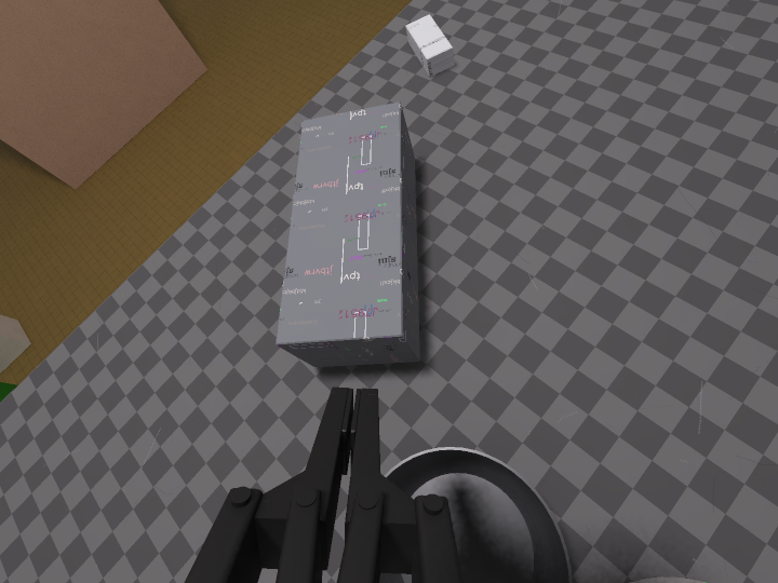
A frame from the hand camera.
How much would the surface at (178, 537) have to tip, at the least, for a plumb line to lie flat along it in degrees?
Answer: 90
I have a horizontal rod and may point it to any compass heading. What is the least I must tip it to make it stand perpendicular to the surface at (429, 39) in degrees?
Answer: 90
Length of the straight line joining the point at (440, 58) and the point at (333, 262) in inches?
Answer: 10
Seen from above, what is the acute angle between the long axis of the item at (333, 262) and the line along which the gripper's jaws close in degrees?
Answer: 88
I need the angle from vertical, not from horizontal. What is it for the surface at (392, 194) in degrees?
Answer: 90
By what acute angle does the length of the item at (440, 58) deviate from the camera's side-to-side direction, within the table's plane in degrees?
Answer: 71
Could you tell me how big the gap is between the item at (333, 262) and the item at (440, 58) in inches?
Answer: 4
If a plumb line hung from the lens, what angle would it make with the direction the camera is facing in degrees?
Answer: 27
